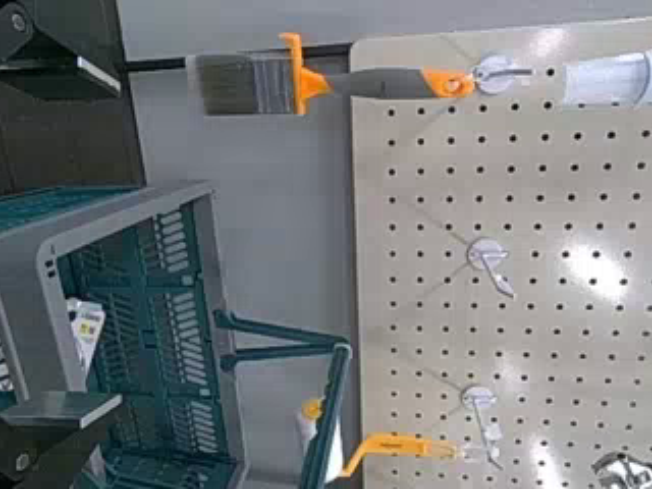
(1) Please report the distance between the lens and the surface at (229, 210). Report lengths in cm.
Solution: 52.8 cm
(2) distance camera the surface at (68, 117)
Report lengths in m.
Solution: 0.428 m
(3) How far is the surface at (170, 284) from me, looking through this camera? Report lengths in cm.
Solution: 40.4 cm
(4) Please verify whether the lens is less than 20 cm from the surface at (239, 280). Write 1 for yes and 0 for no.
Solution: 0
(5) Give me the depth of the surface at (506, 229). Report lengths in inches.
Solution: 17.6 in
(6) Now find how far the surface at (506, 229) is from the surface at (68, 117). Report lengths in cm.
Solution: 44.6 cm
